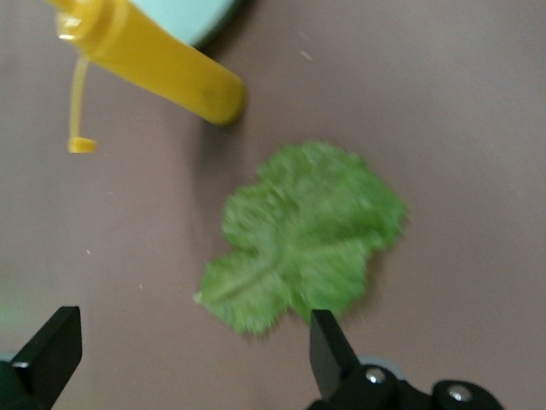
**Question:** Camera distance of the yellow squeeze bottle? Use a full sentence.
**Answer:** The depth at the yellow squeeze bottle is 227 mm.

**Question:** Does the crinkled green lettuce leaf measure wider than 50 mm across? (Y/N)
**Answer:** Y

